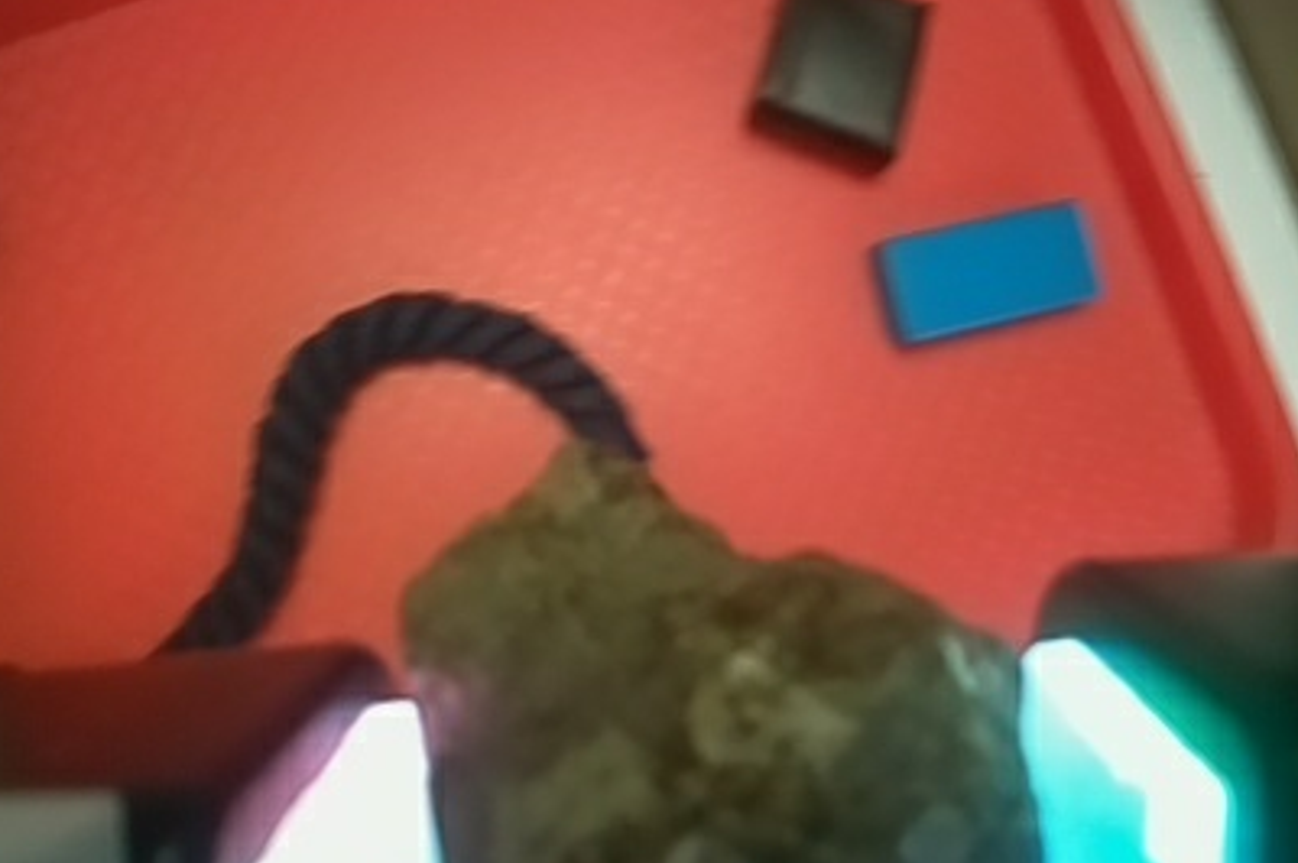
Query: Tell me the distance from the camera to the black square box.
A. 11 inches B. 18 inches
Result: A
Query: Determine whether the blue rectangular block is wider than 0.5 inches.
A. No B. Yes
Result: B
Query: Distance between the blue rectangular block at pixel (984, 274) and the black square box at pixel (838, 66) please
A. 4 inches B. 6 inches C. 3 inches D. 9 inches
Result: C
